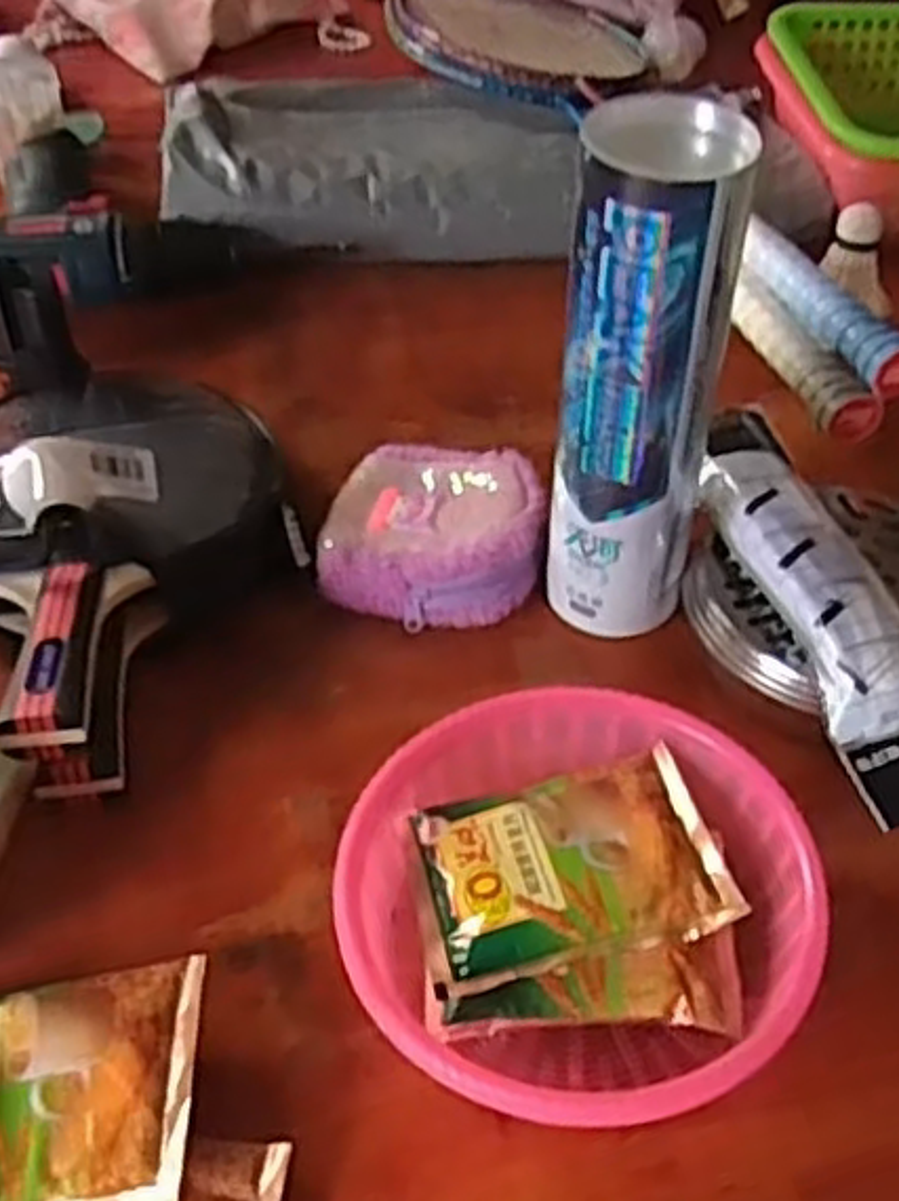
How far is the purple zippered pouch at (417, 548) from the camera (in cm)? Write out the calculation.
Edge pixels: (317, 540), (544, 540)
Real size ≈ 11.2 cm
Size in the image = 544 - 317 = 227 px
Focal length ≈ 1240 px
Depth = focal length · real size / size in the image = 1240 · 11.2 / 227 = 61.2 cm
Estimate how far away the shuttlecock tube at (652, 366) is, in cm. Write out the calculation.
Edge pixels: (676, 93), (631, 638)
Real size ≈ 23.2 cm
Size in the image = √((676 - 631)² + (638 - 93)²) = 547 px
Depth = focal length · real size / size in the image = 1240 · 23.2 / 547 = 52.6 cm
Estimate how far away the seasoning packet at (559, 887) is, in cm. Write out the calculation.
Edge pixels: (421, 922), (716, 838)
Real size ≈ 11.3 cm
Size in the image = √((716 - 421)² + (922 - 838)²) = 307 px
Depth = focal length · real size / size in the image = 1240 · 11.3 / 307 = 45.6 cm
